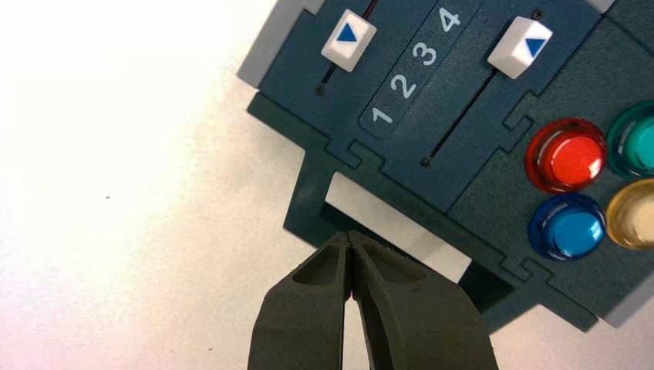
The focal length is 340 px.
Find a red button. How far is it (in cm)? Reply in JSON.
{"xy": [566, 150], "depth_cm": 13.9}
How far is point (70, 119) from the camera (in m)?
0.237
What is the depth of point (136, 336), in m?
0.283
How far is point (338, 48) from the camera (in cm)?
13.5
